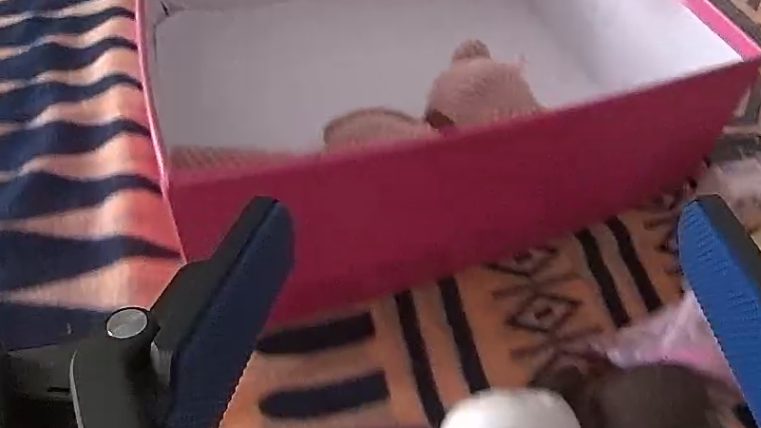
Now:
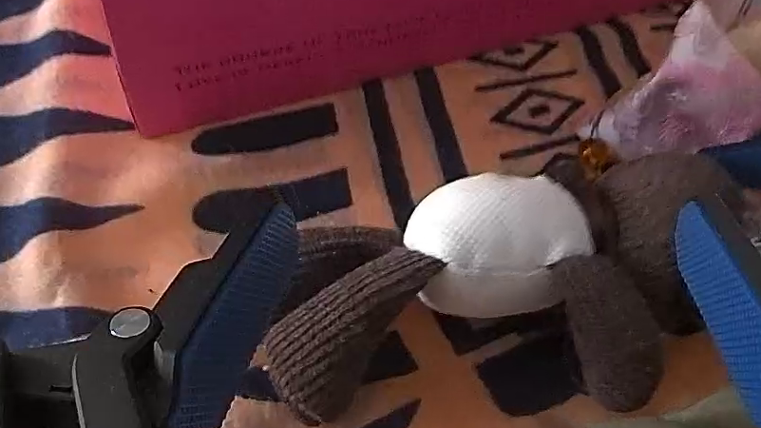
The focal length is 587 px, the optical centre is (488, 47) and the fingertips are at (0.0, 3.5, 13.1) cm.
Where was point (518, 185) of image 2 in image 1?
[528, 400]
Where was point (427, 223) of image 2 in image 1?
out of view
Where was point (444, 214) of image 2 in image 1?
out of view
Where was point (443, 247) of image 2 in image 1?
out of view
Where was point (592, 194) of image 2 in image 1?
[587, 407]
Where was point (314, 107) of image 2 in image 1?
[355, 314]
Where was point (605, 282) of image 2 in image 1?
out of view
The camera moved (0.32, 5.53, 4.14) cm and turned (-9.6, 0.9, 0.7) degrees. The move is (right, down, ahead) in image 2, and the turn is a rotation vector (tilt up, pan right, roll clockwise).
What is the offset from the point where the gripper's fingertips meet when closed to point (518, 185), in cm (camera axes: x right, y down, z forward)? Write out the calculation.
Same point in image 1: (528, 400)
Lens distortion: too large to triangulate
Depth by eye ≈ 15.3 cm
Right of the camera = (x - centre x) * depth / focal length = (518 - 488) * 15.3 / 587 = 0.8 cm
Down from the camera = (y - centre y) * depth / focal length = (185 - 47) * 15.3 / 587 = 3.6 cm
From the fingertips = (right, down, depth) - fingertips = (0.8, 3.6, 15.3) - (0.0, 3.5, 13.1) = (0.8, 0.1, 2.2) cm
Would the fingertips close on that exact spot? no
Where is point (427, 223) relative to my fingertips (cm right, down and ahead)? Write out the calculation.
Same point in image 1: out of view, so can't triangulate
Depth by eye ≈ 14.5 cm
Right of the camera ≈ -1.6 cm
Down from the camera ≈ 4.5 cm
From the fingertips = (right, down, depth) - fingertips = (-1.6, 4.5, 14.5) - (0.0, 3.5, 13.1) = (-1.6, 1.0, 1.4) cm
Would the fingertips close on that exact spot? maybe
